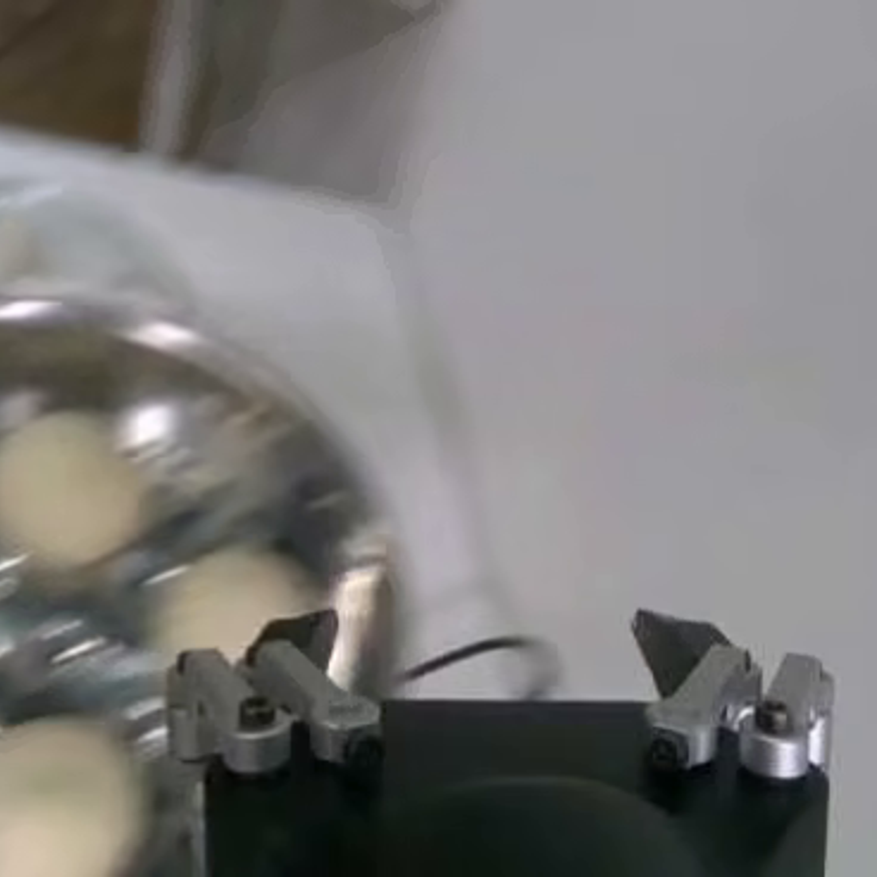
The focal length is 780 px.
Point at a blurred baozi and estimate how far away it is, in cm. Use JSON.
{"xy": [60, 492], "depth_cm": 35.9}
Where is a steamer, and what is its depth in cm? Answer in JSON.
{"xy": [353, 554], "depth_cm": 36.7}
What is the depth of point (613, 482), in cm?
52.1
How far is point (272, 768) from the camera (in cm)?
14.0
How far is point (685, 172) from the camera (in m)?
0.477
